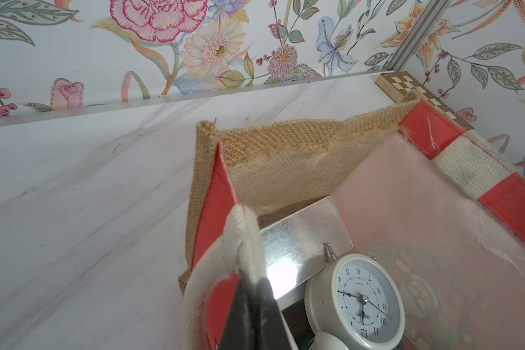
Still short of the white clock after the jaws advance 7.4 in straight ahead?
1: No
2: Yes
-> 1
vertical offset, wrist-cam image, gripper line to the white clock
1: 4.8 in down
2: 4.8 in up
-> 1
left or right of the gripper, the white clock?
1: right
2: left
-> 1
